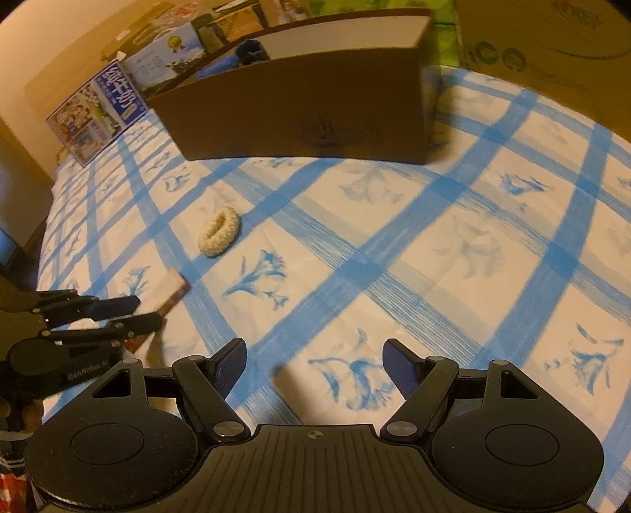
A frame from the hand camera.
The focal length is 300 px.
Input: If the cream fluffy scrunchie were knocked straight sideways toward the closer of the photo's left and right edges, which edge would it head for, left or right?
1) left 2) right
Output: 1
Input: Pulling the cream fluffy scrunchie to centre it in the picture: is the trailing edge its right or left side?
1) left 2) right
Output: 1
